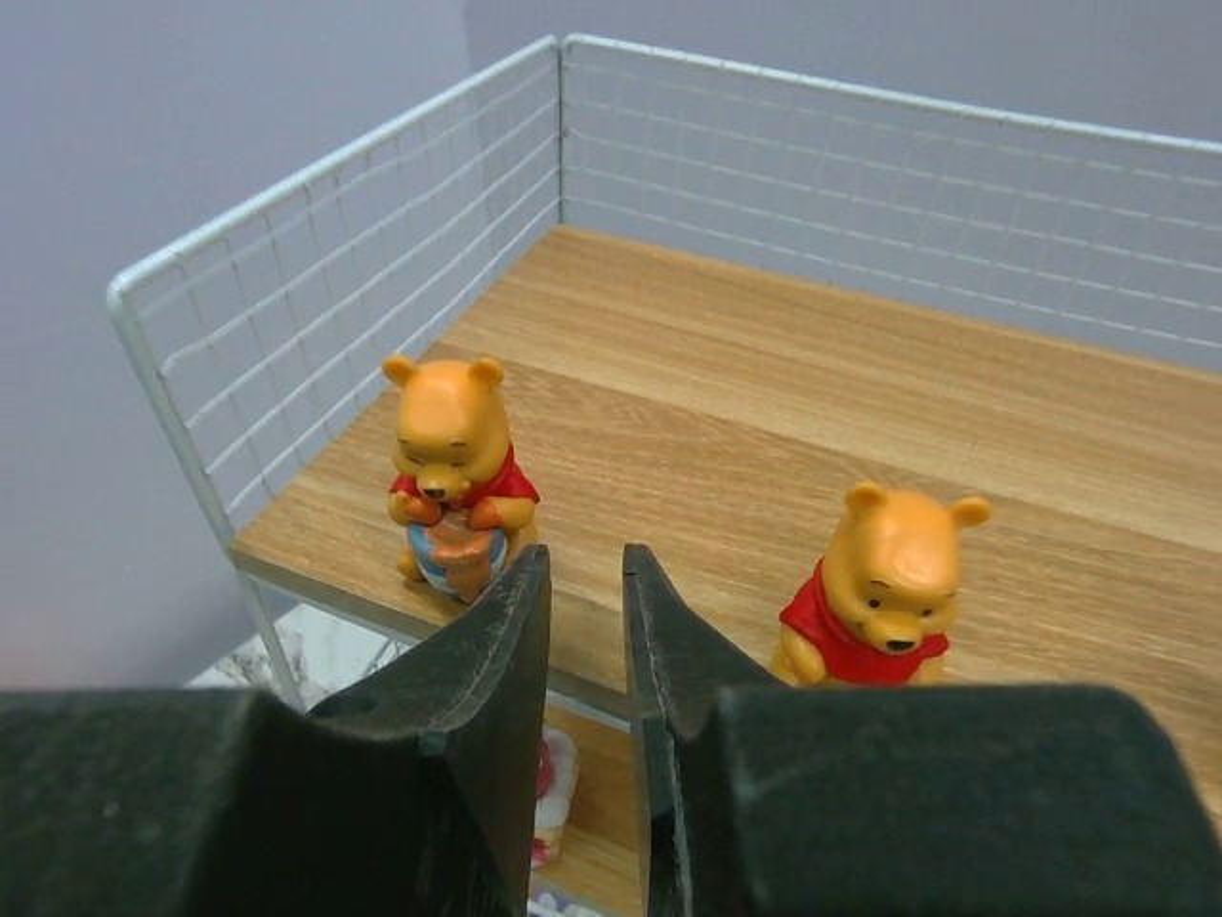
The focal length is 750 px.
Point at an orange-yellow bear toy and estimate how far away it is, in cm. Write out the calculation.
Location: (461, 495)
Edges: (393, 479), (526, 475)
Size in pixels = √((526 − 393)² + (479 − 475)²) = 133 px
Physical size ≈ 2.7 cm
Depth = focal length × physical size / size in pixels = 750 × 2.7 / 133 = 15.2 cm
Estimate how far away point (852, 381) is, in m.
0.236
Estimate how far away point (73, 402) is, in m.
0.460
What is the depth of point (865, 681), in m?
0.137
